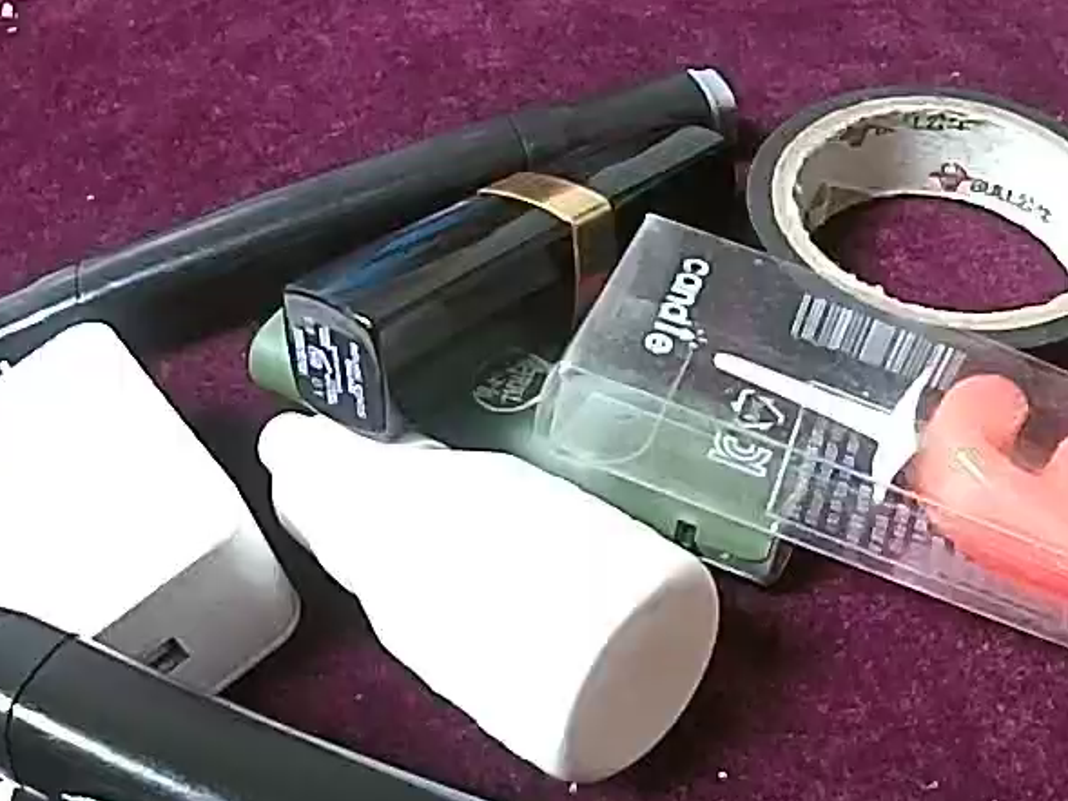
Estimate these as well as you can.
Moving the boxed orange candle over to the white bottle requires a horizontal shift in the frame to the left.
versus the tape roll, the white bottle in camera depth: closer
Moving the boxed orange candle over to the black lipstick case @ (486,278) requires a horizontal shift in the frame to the left.
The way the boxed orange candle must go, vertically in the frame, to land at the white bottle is down.
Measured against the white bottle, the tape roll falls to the right in the image.
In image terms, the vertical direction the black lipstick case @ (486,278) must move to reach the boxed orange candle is down.
